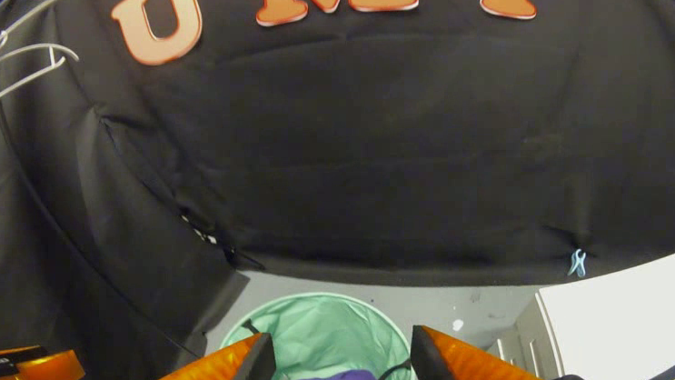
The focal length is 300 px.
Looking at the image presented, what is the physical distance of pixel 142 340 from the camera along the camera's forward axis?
0.817 meters

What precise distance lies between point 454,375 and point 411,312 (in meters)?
1.053

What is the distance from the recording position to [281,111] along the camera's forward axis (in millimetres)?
707

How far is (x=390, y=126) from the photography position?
27.33 inches

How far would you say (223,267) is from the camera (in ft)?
4.004

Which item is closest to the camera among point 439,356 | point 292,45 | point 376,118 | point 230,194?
point 439,356

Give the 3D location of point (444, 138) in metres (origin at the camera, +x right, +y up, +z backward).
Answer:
(0.268, 0.150, -0.689)

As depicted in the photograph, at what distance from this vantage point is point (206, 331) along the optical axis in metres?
1.050

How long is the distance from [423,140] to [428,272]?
2.038 feet

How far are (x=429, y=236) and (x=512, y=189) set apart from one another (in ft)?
1.084

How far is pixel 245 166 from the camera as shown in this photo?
0.843m

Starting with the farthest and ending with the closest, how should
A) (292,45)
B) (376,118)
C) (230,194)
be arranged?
(230,194) → (376,118) → (292,45)

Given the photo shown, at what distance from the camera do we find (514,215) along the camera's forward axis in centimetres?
80.4

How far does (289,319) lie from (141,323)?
0.741 metres

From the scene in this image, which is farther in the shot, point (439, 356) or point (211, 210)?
point (211, 210)

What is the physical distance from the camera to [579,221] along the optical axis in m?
0.757

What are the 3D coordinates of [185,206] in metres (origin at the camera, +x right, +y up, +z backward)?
(-0.588, -0.063, -1.022)

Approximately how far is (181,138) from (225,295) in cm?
82.4

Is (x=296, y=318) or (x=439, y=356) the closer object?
(x=439, y=356)

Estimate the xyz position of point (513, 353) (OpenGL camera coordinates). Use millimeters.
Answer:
(392, -392, -455)

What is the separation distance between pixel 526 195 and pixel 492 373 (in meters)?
0.840

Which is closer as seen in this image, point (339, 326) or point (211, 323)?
point (339, 326)

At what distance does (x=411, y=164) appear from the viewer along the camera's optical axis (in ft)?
2.480
